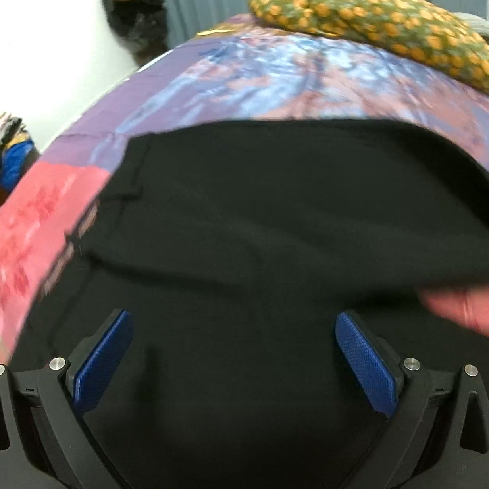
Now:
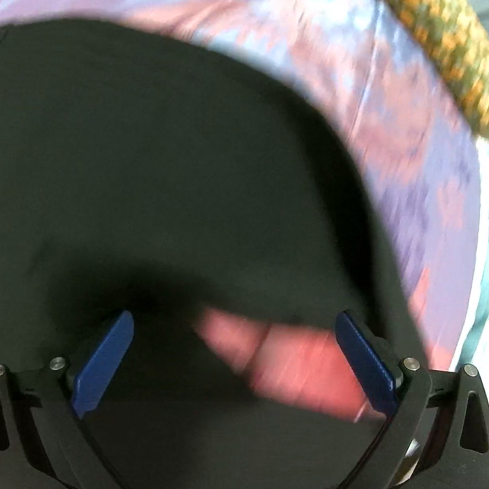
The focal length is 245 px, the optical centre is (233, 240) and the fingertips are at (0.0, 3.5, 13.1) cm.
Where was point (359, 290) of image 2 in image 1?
out of view
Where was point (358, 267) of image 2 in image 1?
out of view
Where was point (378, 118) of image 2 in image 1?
[441, 129]
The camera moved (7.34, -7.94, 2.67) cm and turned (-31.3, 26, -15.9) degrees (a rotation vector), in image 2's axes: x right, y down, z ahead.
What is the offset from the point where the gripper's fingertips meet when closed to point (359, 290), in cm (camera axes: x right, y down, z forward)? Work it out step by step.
Match in image 1: out of view, so can't triangulate
Depth by eye: about 19.9 cm
Right of the camera: about 11.6 cm
Down from the camera: about 4.6 cm
From the fingertips = (right, down, depth) - fingertips = (11.6, 4.6, 19.9) - (0.0, 3.5, 13.1) = (11.6, 1.1, 6.8) cm
Between the fingers? no
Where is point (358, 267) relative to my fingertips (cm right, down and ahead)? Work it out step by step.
Match in image 1: out of view, so can't triangulate
Depth by eye: about 19.6 cm
Right of the camera: about 11.1 cm
Down from the camera: about 2.4 cm
From the fingertips = (right, down, depth) - fingertips = (11.1, 2.4, 19.6) - (0.0, 3.5, 13.1) = (11.1, -1.1, 6.5) cm
Between the fingers? no
